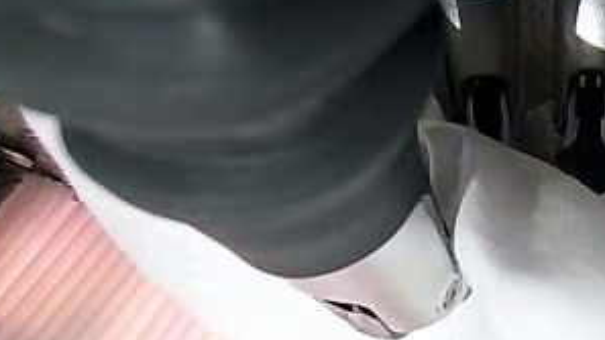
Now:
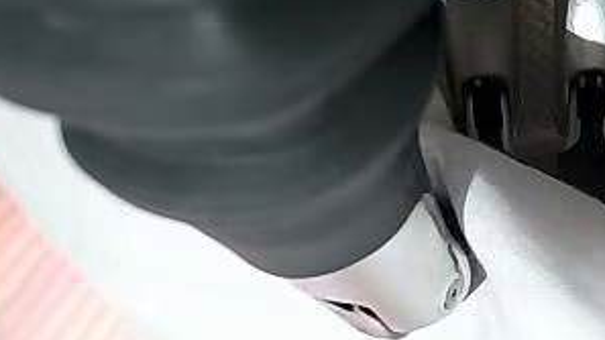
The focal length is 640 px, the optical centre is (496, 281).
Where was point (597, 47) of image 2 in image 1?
moved
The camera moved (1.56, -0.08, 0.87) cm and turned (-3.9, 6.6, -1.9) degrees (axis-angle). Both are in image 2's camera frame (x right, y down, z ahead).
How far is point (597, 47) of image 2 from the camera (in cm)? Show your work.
Same point in image 1: it moved, so can't triangulate
Estimated depth ≈ 12.3 cm
